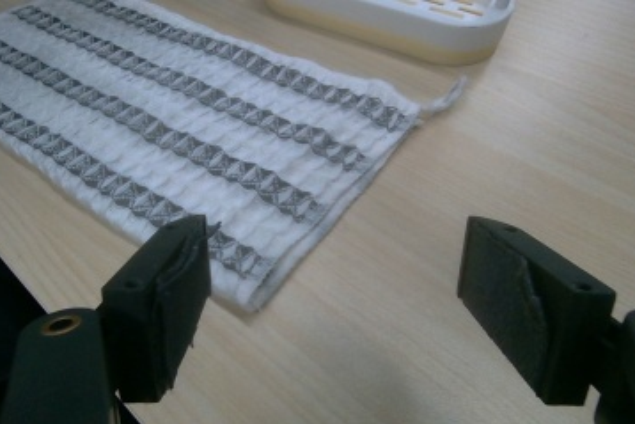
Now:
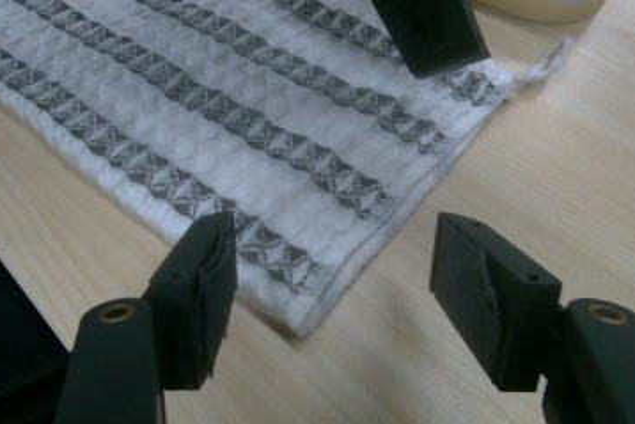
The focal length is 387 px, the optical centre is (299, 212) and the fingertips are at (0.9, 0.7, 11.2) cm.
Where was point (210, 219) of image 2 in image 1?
[178, 223]
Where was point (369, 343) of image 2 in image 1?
[309, 318]
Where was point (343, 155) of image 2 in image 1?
[283, 175]
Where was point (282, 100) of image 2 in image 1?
[237, 137]
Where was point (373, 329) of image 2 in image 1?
[312, 306]
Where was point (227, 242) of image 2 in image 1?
[194, 247]
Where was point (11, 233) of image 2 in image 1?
[22, 252]
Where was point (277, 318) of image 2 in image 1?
[229, 299]
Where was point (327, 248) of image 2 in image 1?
[269, 245]
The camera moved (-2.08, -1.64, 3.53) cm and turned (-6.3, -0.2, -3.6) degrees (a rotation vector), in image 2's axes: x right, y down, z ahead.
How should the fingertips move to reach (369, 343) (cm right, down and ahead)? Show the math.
Match in image 1: (309, 318)
Lens distortion: small
With the camera's turn undone = (309, 318) rotated by (6.3, 0.2, 3.6) degrees = (305, 274)
Disparity in y = 274 - 343 = -69 px
Pixels from centre = 274 - 212 = 62 px
Depth = (focal length * move down - pixels from centre * move ahead) / disparity = (387 * (-1.64) - 62 * 3.53) / (-69) = (-634.68 - 218.86) / (-69) = -853.54 / (-69) = 12.4 cm
Right of the camera = (x - centre x) * depth / focal length = (369 - 299) * 12.4 / 387 = 2.2 cm
Down from the camera = (y - centre y) * depth / focal length = (343 - 212) * 12.4 / 387 = 4.2 cm
Offset = (right, down, depth) - fingertips = (2.2, 4.2, 12.4) - (0.9, 0.7, 11.2) = (1.3, 3.5, 1.2) cm
Between the fingers? no
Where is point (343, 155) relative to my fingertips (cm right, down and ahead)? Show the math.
Match in image 1: (283, 175)
Lens distortion: small
With the camera's turn undone = (283, 175) rotated by (6.3, 0.2, 3.6) degrees = (288, 131)
Disparity in x = 288 - 343 = -55 px
Pixels from centre = 288 - 299 = -11 px
Depth = (focal length * move right - pixels from centre * move ahead) / disparity = (387 * (-2.08) - (-11) * 3.53) / (-55) = (-804.96 - (-38.83)) / (-55) = -766.13 / (-55) = 13.9 cm
Right of the camera = (x - centre x) * depth / focal length = (343 - 299) * 13.9 / 387 = 1.6 cm
Down from the camera = (y - centre y) * depth / focal length = (155 - 212) * 13.9 / 387 = -2.0 cm
Offset = (right, down, depth) - fingertips = (1.6, -2.0, 13.9) - (0.9, 0.7, 11.2) = (0.7, -2.7, 2.7) cm
Between the fingers? no
